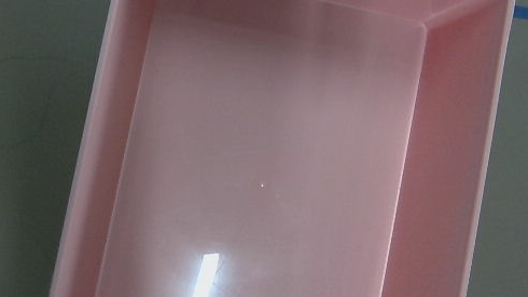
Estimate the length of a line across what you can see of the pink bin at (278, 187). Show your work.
Physical span ≈ 24.4 cm
Opposite edges: (86, 127), (478, 208)
Span in pixels = sqrt((478 - 86)^2 + (208 - 127)^2) = 400 px
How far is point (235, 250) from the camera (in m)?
0.395
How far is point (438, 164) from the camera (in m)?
0.361
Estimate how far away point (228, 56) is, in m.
0.399
